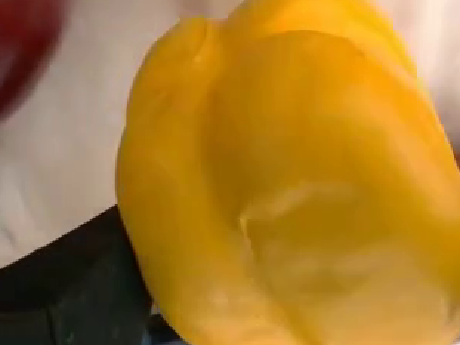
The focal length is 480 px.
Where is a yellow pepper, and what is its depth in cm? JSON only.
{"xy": [298, 178], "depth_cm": 7.6}
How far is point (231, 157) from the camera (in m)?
0.078
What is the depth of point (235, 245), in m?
0.079
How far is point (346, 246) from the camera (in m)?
0.079
